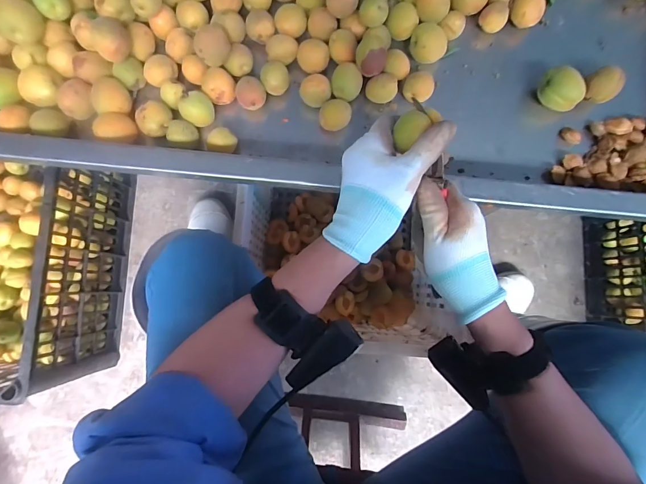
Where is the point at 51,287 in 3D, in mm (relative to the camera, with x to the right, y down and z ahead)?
(-507, 84, 688)

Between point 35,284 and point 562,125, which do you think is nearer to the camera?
point 562,125

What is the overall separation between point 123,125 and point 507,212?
0.75 meters

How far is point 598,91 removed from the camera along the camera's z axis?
0.44 meters

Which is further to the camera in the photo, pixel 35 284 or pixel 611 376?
pixel 35 284

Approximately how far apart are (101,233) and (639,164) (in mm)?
890

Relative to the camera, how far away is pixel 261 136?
18.94 inches

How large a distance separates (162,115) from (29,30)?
7.06 inches

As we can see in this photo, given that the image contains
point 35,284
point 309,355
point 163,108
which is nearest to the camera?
point 309,355

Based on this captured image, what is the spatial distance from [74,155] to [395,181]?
347 millimetres

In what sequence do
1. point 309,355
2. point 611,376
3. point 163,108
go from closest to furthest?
point 309,355
point 611,376
point 163,108

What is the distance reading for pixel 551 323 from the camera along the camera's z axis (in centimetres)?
49.0

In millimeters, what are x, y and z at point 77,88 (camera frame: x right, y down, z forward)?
(-277, -174, 417)

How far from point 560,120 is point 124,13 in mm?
528

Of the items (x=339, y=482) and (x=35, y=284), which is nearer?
(x=339, y=482)

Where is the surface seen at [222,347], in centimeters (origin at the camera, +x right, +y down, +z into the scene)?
(-8.3, 8.6, 30.4)

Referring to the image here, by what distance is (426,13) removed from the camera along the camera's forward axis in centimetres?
44.2

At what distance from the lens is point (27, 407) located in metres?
0.79

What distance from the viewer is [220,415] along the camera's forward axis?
0.957ft

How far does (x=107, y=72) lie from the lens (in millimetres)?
423

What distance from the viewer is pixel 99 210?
754 millimetres

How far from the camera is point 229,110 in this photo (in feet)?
1.54

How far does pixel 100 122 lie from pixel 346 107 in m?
0.28
